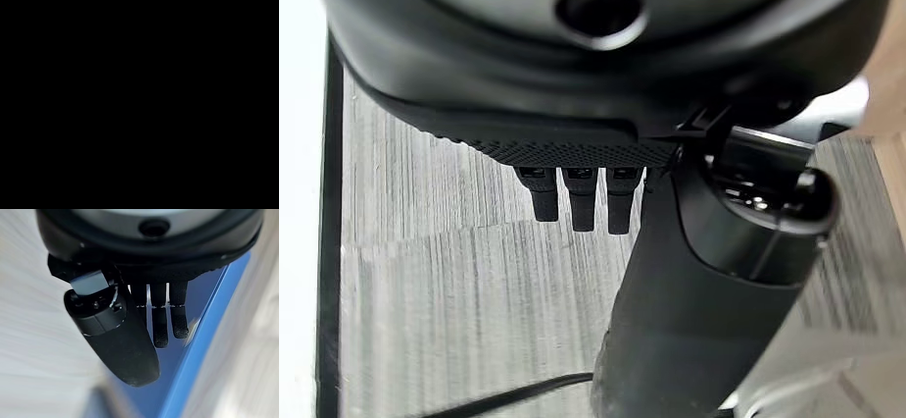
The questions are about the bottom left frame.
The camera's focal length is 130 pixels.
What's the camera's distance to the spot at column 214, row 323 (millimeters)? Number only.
193
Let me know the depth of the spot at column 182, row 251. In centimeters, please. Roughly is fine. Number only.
5
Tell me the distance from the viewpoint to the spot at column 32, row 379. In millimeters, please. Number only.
260
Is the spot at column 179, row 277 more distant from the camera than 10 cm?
no
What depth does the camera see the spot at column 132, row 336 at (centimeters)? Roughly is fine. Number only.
7
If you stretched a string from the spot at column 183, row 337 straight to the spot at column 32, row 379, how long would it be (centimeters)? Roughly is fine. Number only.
30
